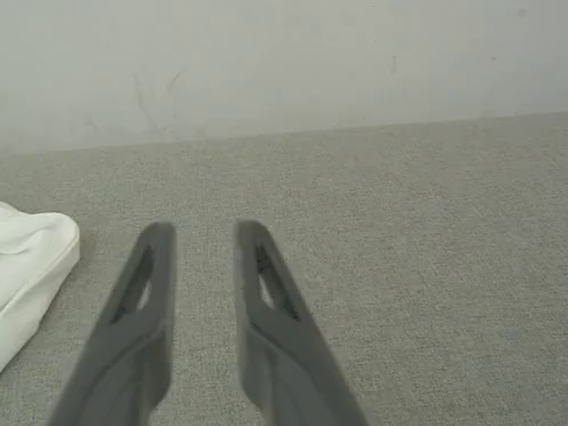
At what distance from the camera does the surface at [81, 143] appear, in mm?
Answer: 587 mm.
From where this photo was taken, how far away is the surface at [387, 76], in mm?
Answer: 593 mm.
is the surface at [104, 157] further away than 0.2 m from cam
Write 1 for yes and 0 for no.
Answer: 1
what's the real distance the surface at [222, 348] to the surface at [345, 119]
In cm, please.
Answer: 39.8 cm.
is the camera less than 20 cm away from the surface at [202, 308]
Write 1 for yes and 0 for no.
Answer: 0
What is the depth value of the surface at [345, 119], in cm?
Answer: 61.8 cm.
